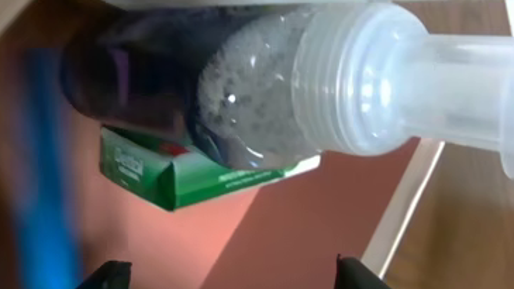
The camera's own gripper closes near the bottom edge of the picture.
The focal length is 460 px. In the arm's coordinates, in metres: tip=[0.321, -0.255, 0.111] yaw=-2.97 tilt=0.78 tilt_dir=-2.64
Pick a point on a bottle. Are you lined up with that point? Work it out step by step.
Bottle: pixel (292, 83)
Spot straight below the gripper: (14, 156)
Gap right in the image ≈ 0.036 m
Gap up in the image ≈ 0.037 m
Image right, in the arm's axes = (cos(yaw), sin(yaw)) = (cos(-2.97), sin(-2.97)) = (-0.985, -0.171)
Image up, in the arm's axes = (-sin(yaw), cos(yaw)) = (0.171, -0.985)
Move = gap right * image right + gap up * image up = 0.036 * (-0.985, -0.171) + 0.037 * (0.171, -0.985) = (-0.029, -0.043) m
Goal = tip + move = (0.321, -0.255) + (-0.029, -0.043) = (0.292, -0.298) m
Distance to move = sqrt((-0.029)^2 + (-0.043)^2) = 0.052 m
Lined up (within 0.02 m)? 0.052 >= 0.02, so no
